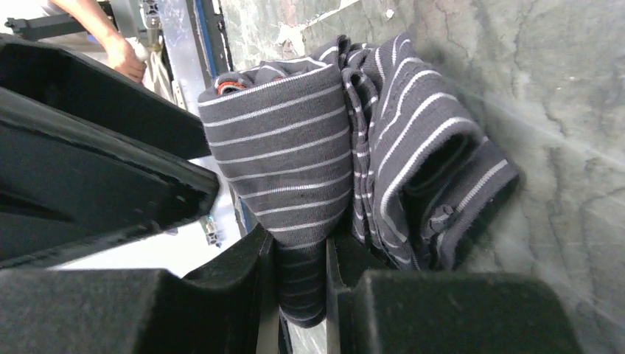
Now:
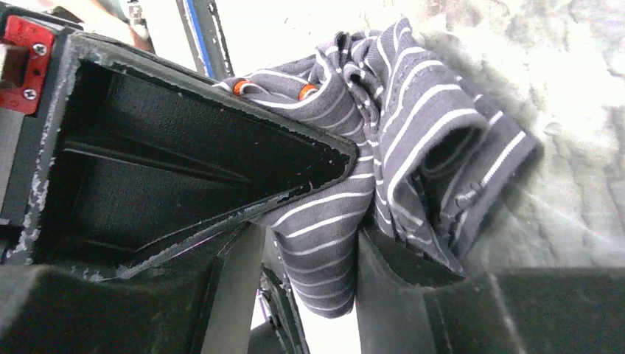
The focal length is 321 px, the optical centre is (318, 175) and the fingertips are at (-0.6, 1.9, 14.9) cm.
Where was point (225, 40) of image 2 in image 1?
[230, 56]
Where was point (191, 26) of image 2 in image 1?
[202, 40]
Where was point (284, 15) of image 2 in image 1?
[283, 37]
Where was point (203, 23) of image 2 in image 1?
[213, 39]
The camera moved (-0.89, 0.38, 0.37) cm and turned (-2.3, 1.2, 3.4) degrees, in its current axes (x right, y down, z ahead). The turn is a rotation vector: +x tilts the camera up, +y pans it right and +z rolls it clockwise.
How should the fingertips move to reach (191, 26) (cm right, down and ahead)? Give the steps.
Match in image 1: (202, 40)
Lens distortion: small
With the camera's turn undone = (202, 40) rotated by (2.3, -1.2, -3.4) degrees = (184, 31)
Shift in x = 184 - 191 = -7 px, too small to triangulate
Depth ≈ 30.2 cm
Right of the camera ≈ -12.0 cm
Down from the camera ≈ -14.2 cm
From the fingertips = (right, down, depth) - fingertips = (-12.0, -14.2, 30.2) - (-0.6, 1.9, 14.9) = (-11.4, -16.1, 15.3) cm
Between the fingers? no
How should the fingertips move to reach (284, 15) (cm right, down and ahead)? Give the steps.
Match in image 1: (283, 37)
Lens distortion: small
With the camera's turn undone = (283, 37) rotated by (2.3, -1.2, -3.4) degrees = (267, 24)
Shift in x = 267 - 284 = -17 px
Pixels from centre = 267 - 318 = -51 px
Depth = (focal length * move right - pixels from centre * move ahead) / shift = (321 * (-0.89) - (-51) * 0.37) / (-17) = (-285.69 - (-18.87)) / (-17) = -266.82 / (-17) = 15.7 cm
Right of the camera = (x - centre x) * depth / focal length = (284 - 318) * 15.7 / 321 = -1.7 cm
Down from the camera = (y - centre y) * depth / focal length = (15 - 175) * 15.7 / 321 = -7.8 cm
From the fingertips = (right, down, depth) - fingertips = (-1.7, -7.8, 15.7) - (-0.6, 1.9, 14.9) = (-1.1, -9.7, 0.8) cm
Between the fingers? no
